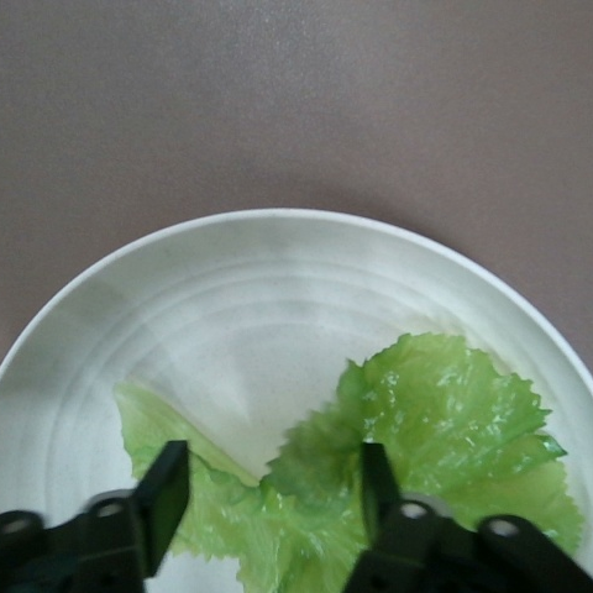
Q1. Would a leftward sideways sweep of the gripper, in the camera's view, be the direction that could clip the lettuce at (423, 426)?
A1. No

Q2. To bring the lettuce at (423, 426) within the gripper's grasp, should the gripper travel toward the camera image's right side?
A2. Yes

